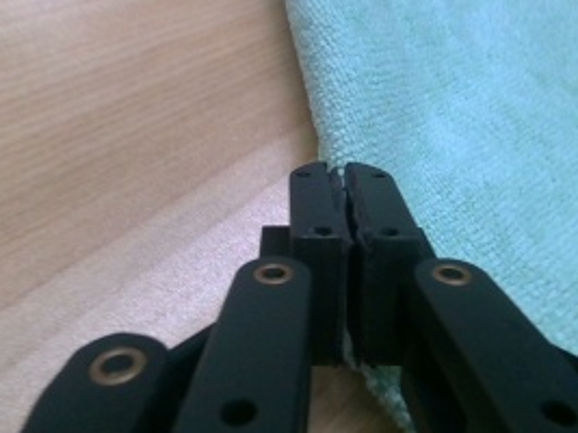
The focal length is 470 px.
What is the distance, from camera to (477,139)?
0.440ft

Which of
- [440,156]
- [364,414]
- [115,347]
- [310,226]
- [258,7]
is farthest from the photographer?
[258,7]

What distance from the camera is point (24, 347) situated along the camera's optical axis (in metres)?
0.099

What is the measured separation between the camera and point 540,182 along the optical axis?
0.128m

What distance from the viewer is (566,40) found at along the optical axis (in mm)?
175

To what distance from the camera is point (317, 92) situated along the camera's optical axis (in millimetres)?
121

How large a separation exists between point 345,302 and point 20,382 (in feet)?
0.219

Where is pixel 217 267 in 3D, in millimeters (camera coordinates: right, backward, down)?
(-17, -113, 12)

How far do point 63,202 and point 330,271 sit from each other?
2.75 inches

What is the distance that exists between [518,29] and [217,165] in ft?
0.420

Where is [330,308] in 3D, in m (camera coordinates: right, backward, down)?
(0.007, -0.083, 0.016)

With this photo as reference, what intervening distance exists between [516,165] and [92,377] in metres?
0.119

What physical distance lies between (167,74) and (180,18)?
0.024 m

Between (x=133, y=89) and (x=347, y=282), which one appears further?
(x=133, y=89)

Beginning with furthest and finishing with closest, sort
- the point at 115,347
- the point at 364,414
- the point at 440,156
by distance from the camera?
the point at 440,156
the point at 364,414
the point at 115,347

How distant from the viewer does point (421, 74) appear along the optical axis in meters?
0.144

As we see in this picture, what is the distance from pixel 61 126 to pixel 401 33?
106mm

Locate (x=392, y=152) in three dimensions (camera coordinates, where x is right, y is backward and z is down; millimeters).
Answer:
(27, -120, -16)

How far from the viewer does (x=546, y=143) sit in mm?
141

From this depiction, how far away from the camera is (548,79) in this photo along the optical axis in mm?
162

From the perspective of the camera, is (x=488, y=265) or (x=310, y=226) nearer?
(x=310, y=226)

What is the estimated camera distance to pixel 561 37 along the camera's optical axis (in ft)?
0.572

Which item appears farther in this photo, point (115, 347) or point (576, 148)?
point (576, 148)
